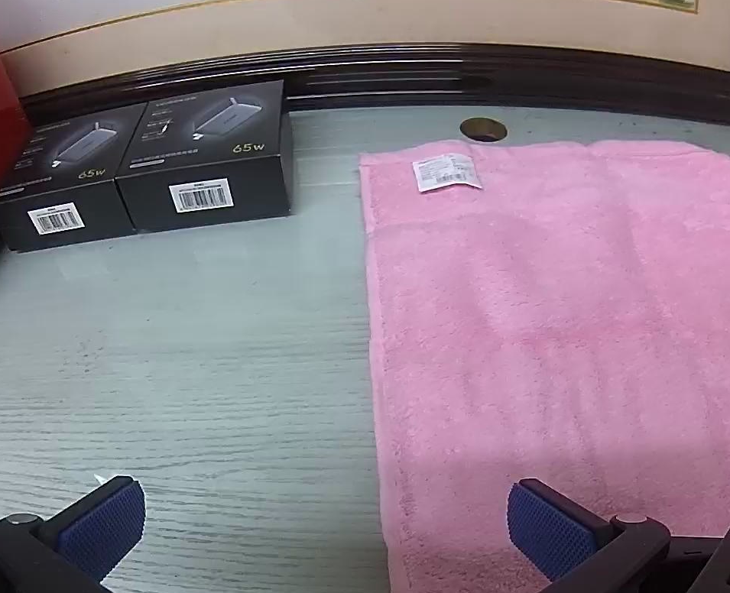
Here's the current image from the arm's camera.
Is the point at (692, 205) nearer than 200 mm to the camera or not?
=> Nope
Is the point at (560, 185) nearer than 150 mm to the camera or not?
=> Nope
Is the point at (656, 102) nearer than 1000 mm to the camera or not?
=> Yep
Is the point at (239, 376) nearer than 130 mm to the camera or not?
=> Nope
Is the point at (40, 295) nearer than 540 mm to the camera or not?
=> Yep
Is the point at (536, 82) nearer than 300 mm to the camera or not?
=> Nope
